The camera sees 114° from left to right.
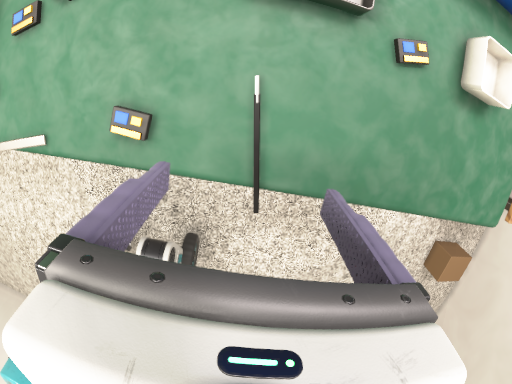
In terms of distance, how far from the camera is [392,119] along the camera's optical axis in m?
0.312

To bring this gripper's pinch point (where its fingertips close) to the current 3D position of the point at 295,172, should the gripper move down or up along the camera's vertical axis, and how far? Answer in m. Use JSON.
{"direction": "up", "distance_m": 0.023}

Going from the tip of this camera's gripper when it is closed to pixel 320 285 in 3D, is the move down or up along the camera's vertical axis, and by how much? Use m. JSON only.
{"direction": "down", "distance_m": 0.033}

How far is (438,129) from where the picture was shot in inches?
12.45

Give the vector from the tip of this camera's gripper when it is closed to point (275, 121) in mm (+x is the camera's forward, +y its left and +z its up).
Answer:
(105, -31, 85)

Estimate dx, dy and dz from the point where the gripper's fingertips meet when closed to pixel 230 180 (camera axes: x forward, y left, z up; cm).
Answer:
(13.5, 2.7, 1.3)

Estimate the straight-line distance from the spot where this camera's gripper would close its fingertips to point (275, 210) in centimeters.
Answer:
96.4

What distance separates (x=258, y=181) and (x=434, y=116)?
0.922ft

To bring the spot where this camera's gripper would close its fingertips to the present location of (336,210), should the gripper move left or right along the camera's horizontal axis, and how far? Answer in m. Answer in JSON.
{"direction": "right", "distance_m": 0.065}

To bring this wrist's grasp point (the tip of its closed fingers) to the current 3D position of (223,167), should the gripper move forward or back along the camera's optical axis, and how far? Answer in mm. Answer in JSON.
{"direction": "forward", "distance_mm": 126}

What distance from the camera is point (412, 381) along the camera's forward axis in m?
0.043

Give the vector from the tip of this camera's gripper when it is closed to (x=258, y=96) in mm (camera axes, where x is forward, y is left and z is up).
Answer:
(88, -10, 112)

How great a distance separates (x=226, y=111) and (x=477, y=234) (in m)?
1.859

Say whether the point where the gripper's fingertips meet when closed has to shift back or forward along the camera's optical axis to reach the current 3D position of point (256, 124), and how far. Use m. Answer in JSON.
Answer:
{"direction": "forward", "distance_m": 0.101}

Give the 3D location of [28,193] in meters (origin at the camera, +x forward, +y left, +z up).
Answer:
(1.099, 1.330, -0.009)

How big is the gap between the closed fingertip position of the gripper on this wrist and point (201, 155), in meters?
0.142

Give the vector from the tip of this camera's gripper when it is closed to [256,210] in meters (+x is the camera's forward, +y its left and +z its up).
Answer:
(0.145, -0.007, -0.028)

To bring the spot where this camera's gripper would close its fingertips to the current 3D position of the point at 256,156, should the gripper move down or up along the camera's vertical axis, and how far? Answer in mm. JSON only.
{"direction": "up", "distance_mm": 42}

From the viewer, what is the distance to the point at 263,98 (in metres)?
0.302

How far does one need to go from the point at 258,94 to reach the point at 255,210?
154mm
